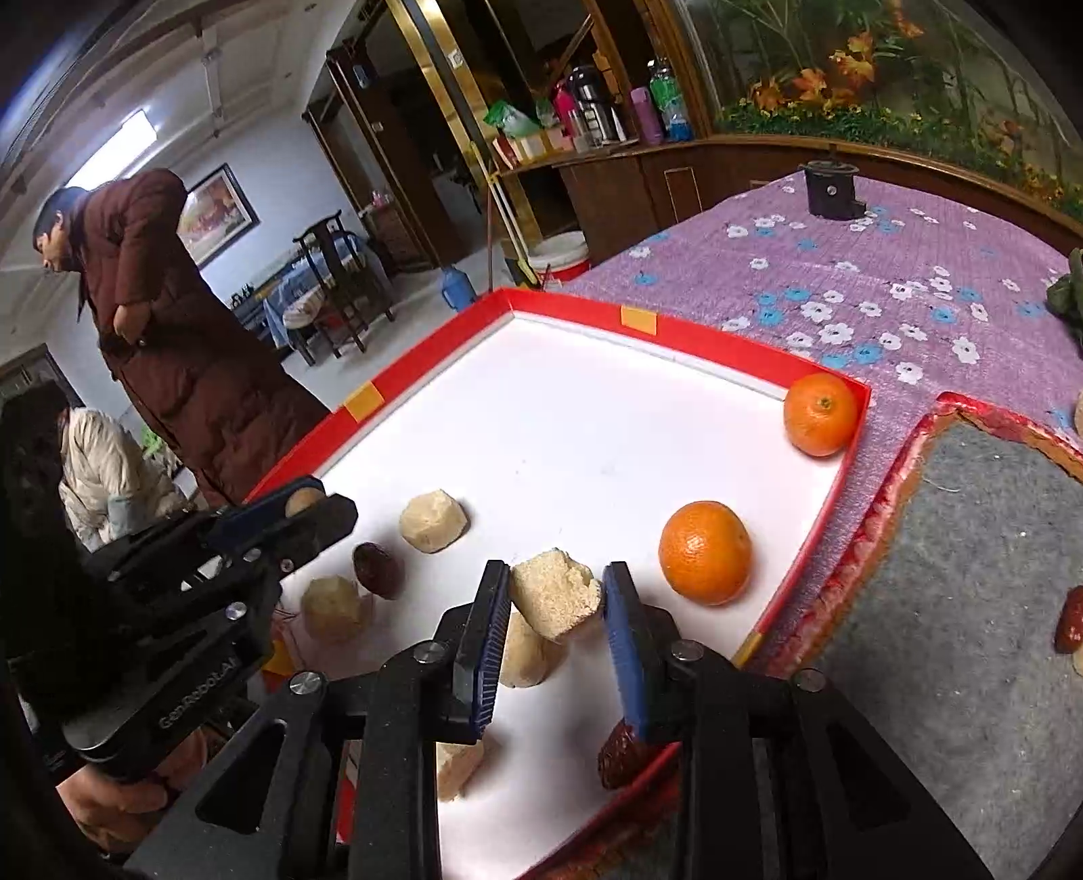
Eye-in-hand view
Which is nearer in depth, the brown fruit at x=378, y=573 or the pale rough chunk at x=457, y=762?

The pale rough chunk

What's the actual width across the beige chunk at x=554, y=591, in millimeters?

Around 24 mm

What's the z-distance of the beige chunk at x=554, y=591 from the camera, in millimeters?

Around 120 mm

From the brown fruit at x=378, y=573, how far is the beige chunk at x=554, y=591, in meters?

Around 0.091 m

